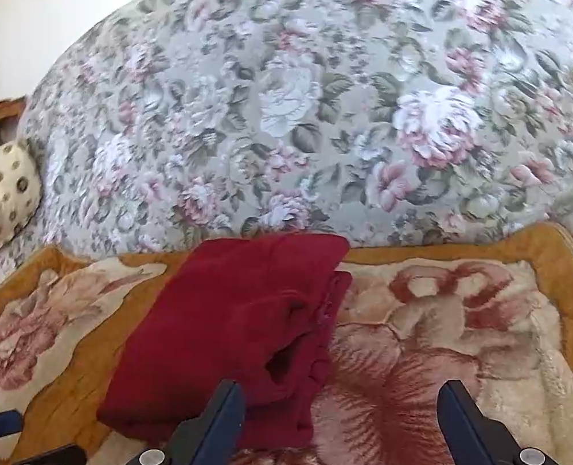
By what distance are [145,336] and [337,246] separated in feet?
0.664

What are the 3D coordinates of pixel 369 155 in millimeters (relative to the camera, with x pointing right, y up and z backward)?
(110, 109, -474)

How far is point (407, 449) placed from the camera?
0.183 metres

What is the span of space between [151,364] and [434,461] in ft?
0.712

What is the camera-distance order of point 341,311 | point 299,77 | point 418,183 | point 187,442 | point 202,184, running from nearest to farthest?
point 187,442
point 341,311
point 418,183
point 299,77
point 202,184

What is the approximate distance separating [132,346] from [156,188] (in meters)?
0.380

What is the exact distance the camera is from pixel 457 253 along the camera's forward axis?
41.1cm

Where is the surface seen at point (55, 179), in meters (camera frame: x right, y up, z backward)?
(-0.561, 0.152, -0.725)

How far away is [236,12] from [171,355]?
550 mm

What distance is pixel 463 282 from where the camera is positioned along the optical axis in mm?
339

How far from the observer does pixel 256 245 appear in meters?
0.392

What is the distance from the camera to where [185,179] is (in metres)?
0.582

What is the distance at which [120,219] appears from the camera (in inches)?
25.42

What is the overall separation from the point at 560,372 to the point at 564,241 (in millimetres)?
183

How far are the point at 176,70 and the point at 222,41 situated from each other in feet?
0.335

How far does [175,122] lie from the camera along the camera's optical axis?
60.4 cm

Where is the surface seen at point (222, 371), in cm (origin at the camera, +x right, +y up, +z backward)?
(-4.3, -8.8, -21.6)

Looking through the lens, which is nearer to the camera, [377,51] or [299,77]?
[377,51]

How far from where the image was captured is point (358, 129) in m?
0.484

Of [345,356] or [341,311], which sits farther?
[341,311]

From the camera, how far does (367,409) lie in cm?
22.4

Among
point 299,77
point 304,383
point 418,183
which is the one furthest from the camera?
point 299,77

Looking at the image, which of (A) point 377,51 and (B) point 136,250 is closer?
(A) point 377,51
